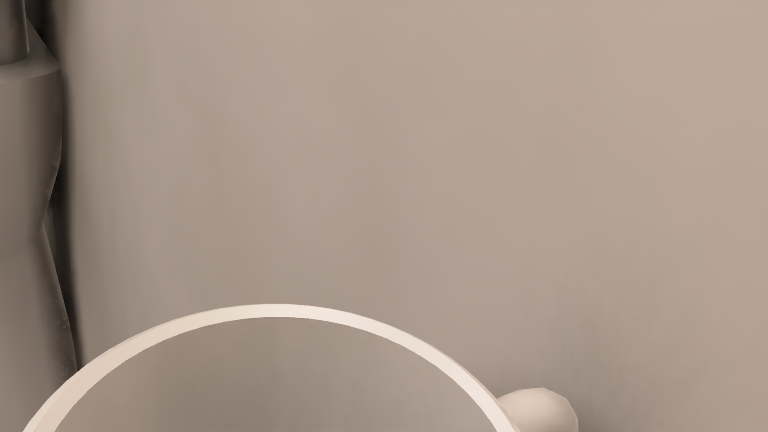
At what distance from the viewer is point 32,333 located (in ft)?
2.689

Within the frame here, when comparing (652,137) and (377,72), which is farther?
(377,72)

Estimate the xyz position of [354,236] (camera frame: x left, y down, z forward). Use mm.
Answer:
(11, 8, 242)

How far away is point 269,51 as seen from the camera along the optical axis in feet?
0.905

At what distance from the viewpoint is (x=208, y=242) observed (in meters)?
0.379

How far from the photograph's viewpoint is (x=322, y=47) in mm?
240

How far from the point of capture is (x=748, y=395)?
128 mm

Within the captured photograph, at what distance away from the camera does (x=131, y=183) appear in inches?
19.99

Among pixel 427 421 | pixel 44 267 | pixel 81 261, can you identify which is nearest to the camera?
pixel 427 421

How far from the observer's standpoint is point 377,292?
0.771ft

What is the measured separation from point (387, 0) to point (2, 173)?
61.9 cm

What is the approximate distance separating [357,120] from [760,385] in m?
0.148

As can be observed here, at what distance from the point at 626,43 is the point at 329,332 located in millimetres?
87

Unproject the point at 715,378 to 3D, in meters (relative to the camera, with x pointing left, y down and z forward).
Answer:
(-0.069, 0.034, 0.133)

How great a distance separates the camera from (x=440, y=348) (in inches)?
8.23

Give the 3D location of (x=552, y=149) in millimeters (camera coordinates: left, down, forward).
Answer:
(-42, -16, 159)

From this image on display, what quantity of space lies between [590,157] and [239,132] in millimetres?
207

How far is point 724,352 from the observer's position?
0.131m

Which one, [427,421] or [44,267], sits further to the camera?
[44,267]

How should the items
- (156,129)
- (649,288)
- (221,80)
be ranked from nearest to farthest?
1. (649,288)
2. (221,80)
3. (156,129)

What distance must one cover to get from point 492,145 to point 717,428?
86 mm

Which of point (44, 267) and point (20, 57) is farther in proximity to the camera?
point (44, 267)

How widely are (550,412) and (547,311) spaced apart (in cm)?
4.5
